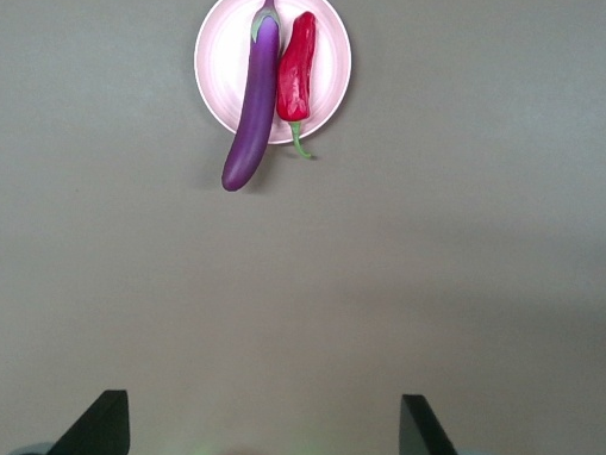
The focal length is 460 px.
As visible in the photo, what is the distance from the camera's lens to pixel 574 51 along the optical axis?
0.597 metres

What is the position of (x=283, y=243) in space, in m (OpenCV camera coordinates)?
(-0.027, 0.023, 0.655)

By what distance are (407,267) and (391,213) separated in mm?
81

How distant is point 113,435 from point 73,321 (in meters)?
0.629

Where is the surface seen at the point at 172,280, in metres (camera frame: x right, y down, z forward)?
(-0.192, 0.078, 0.670)

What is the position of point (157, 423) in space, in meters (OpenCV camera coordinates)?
(-0.232, 0.313, 0.716)

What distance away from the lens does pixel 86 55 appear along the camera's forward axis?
61.5cm

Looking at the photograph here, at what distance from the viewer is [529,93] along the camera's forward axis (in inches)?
23.94

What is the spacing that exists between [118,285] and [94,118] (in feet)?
0.784

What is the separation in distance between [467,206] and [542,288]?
0.538 ft

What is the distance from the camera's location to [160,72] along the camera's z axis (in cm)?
61.7

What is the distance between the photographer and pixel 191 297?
674 millimetres

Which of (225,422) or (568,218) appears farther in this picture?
(225,422)

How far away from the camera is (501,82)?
607 mm

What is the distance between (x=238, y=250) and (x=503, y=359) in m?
0.420

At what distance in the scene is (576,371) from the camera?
677 mm

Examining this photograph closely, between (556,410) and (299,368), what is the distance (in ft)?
1.296

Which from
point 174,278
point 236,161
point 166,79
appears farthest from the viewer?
point 174,278

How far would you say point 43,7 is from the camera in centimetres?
60.6

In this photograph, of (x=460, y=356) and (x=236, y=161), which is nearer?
(x=236, y=161)

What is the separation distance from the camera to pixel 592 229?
63.7 cm

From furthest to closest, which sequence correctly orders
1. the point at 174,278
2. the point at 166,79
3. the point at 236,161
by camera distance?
the point at 174,278 > the point at 166,79 > the point at 236,161

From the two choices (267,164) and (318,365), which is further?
(318,365)
